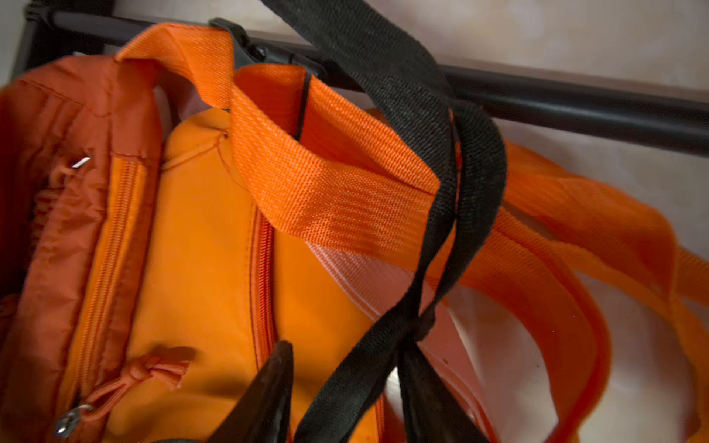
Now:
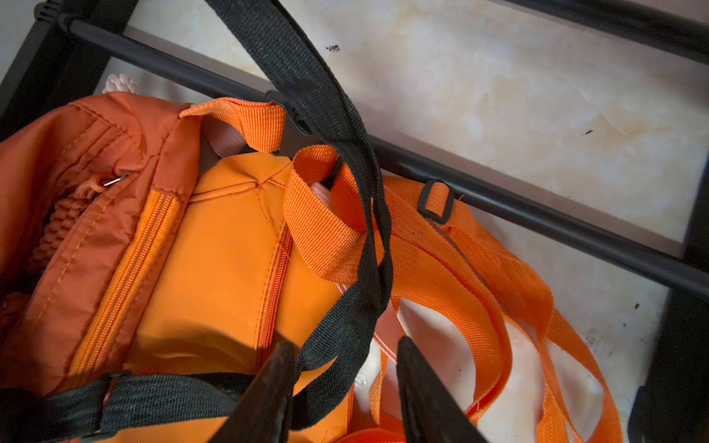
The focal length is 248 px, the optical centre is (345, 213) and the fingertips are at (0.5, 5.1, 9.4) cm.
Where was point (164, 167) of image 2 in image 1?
[119, 127]
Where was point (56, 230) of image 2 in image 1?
[42, 225]
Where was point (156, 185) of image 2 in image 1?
[116, 150]
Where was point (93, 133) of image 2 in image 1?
[50, 110]
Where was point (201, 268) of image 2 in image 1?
[187, 242]
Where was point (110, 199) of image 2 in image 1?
[80, 179]
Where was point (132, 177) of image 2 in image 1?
[94, 149]
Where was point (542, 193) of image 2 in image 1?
[657, 90]
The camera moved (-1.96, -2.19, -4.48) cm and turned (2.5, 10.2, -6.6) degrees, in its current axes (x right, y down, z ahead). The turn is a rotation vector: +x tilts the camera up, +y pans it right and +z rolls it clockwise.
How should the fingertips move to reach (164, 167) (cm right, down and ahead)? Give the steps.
In image 1: (119, 127)
Lens distortion: small
Corrected for the turn = (119, 127) rotated by (-2.5, -10.2, 6.6) degrees = (42, 90)
Disparity in x = 42 - 164 = -122 px
Pixels from centre = 42 - 345 = -303 px
Depth = (focal length * move right - pixels from centre * move ahead) / disparity = (248 * (-1.96) - (-303) * (-4.48)) / (-122) = (-486.08 - 1357.44) / (-122) = -1843.52 / (-122) = 15.1 cm
Right of the camera ≈ -11.0 cm
Down from the camera ≈ -2.6 cm
Offset = (right, down, depth) - fingertips = (-11.0, -2.6, 15.1) - (0.5, 5.1, 9.4) = (-11.5, -7.7, 5.7) cm
If I closed now, would that point be between the fingertips? no
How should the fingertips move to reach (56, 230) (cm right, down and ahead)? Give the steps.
In image 1: (42, 225)
Lens distortion: small
Corrected for the turn = (42, 225) rotated by (-2.5, -10.2, 6.6) degrees = (-100, 193)
Disparity in x = -100 - 56 = -156 px
Pixels from centre = -100 - 345 = -445 px
Depth = (focal length * move right - pixels from centre * move ahead) / disparity = (248 * (-1.96) - (-445) * (-4.48)) / (-156) = (-486.08 - 1993.6) / (-156) = -2479.68 / (-156) = 15.9 cm
Right of the camera = (x - centre x) * depth / focal length = (56 - 345) * 15.9 / 248 = -18.5 cm
Down from the camera = (y - centre y) * depth / focal length = (230 - 213) * 15.9 / 248 = 1.1 cm
Offset = (right, down, depth) - fingertips = (-18.5, 1.1, 15.9) - (0.5, 5.1, 9.4) = (-19.0, -4.0, 6.5) cm
If I closed now, would that point be between the fingertips? no
